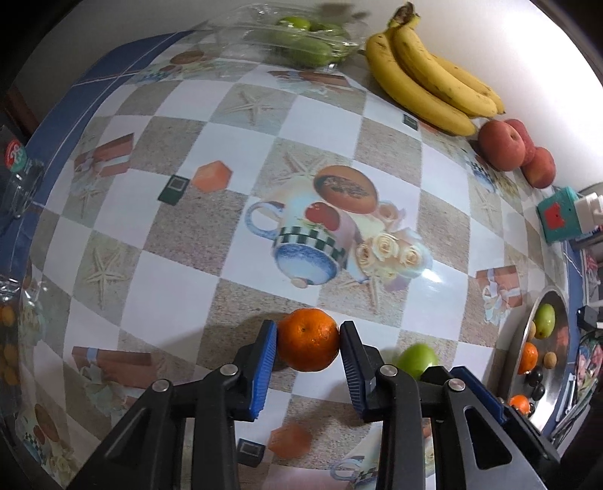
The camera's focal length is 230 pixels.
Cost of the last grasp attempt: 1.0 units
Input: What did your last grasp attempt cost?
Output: 1.0 units
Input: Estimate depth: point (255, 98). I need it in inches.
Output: About 6.8 inches.
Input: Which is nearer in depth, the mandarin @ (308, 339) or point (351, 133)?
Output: The mandarin @ (308, 339).
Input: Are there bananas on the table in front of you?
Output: Yes, there are.
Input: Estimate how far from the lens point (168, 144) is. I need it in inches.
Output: About 6.1 inches.
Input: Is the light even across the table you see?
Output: No, there are bright glare spots on the tablecloth and shadows near the gripper.
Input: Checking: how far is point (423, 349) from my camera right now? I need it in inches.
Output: About 5.2 inches.
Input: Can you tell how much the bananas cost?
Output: No, I can't tell their price from the photo.
